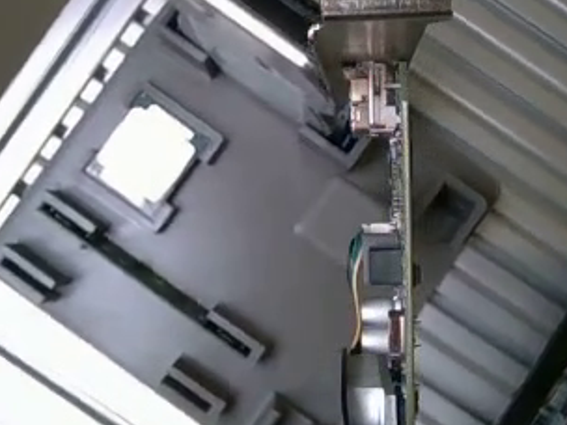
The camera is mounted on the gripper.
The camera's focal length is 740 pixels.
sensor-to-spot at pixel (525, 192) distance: 16.5 inches
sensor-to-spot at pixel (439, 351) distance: 16.4 inches
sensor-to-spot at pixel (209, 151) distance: 16.0 inches
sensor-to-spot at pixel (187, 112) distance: 16.0 inches
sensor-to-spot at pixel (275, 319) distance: 16.3 inches
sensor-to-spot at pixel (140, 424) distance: 16.5 inches
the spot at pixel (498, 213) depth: 16.5 inches
